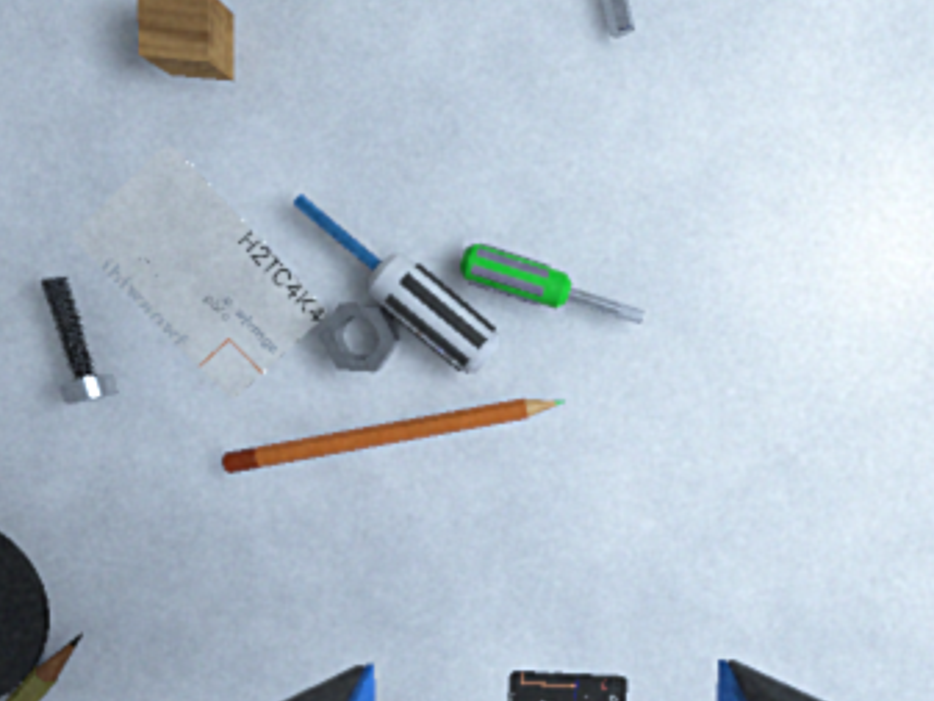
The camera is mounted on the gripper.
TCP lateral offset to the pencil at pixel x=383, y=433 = left: 6.6 cm
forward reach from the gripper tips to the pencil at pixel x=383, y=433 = 13.9 cm
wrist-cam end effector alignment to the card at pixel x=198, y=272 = left: 13.7 cm, up: 9.7 cm
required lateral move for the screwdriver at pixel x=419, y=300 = left
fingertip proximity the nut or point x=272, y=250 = the nut
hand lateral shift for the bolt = left: 18.0 cm
